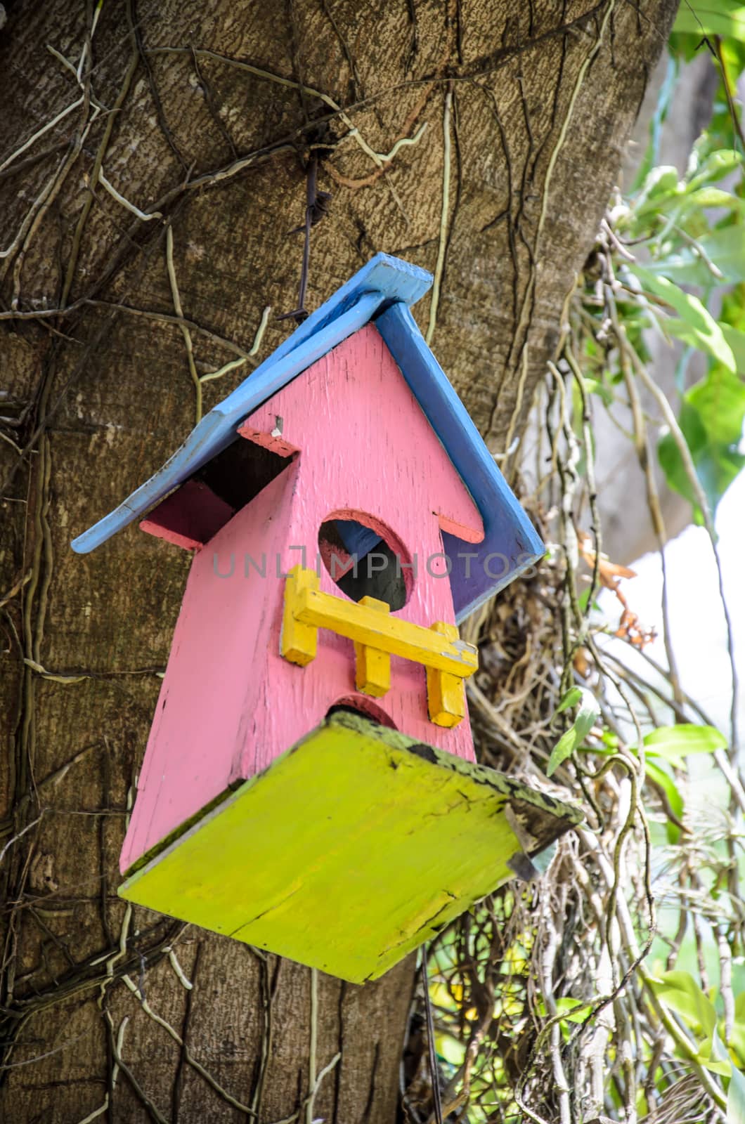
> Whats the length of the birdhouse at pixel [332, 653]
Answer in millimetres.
211
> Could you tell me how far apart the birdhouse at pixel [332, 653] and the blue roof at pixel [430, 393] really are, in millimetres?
118
